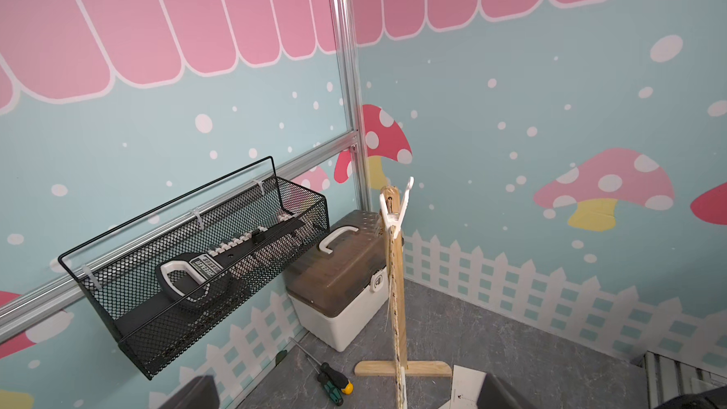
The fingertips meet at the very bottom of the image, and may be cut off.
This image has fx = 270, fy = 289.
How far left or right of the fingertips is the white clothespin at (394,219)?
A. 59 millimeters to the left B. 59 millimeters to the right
B
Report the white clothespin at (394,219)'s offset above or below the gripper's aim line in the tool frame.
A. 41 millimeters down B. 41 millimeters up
A
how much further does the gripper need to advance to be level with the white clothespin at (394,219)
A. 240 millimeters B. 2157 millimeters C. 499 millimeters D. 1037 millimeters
A
